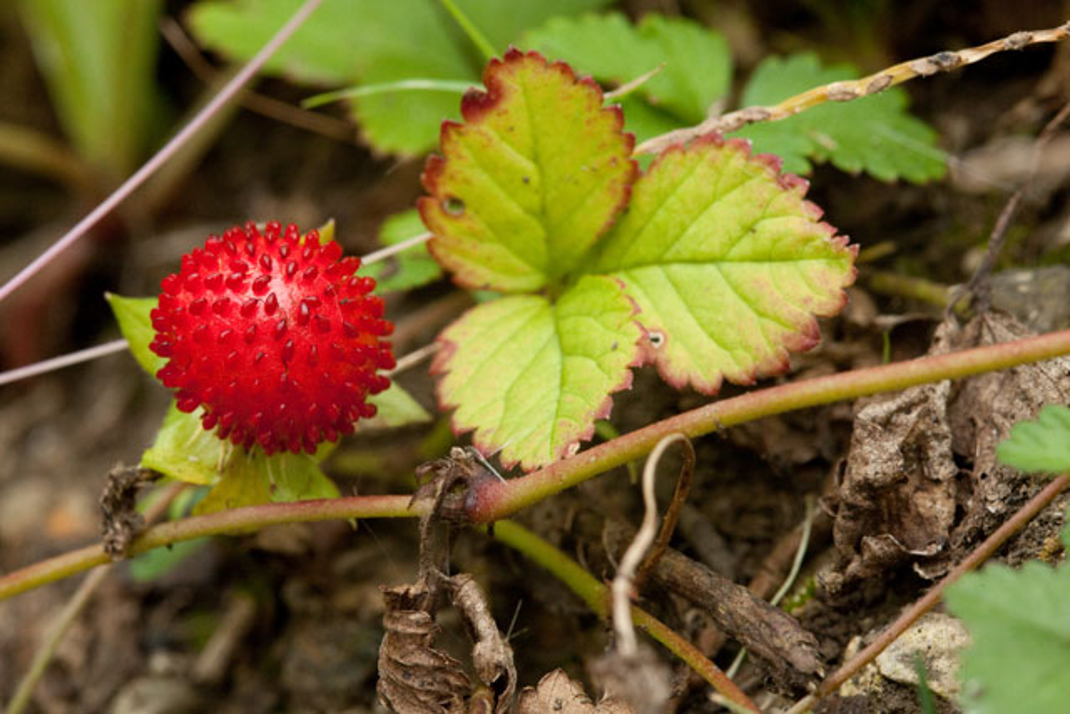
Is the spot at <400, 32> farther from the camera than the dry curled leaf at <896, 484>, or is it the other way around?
The spot at <400, 32>.
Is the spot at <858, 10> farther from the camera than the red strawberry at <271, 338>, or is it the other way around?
The spot at <858, 10>.
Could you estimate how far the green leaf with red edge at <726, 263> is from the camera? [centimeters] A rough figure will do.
9 centimeters.
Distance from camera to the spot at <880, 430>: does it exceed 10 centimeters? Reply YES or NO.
NO.
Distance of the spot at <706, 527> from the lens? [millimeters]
94 millimeters.
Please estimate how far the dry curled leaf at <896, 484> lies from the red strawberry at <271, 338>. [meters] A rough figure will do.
0.04 meters.
